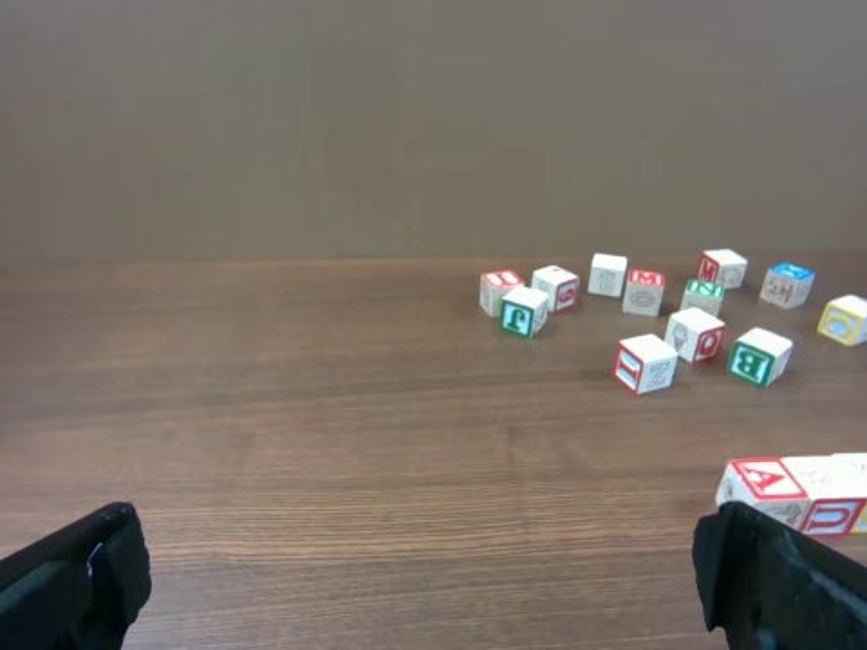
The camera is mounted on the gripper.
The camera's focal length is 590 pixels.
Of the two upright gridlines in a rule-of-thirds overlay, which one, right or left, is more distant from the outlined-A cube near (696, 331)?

Left

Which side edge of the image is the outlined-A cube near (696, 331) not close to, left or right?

Left

